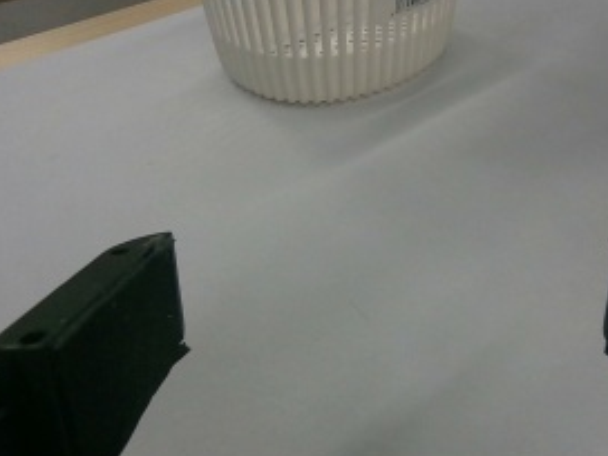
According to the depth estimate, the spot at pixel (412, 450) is 14.5 cm from the camera.
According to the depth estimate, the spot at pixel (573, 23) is 32.2 cm from the camera.
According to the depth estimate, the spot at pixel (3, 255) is 22.1 cm from the camera.
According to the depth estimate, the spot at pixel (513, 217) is 20.4 cm from the camera.
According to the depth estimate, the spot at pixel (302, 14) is 23.6 cm from the camera.
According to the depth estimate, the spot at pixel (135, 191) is 24.3 cm from the camera.
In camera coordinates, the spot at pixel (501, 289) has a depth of 18.0 cm.
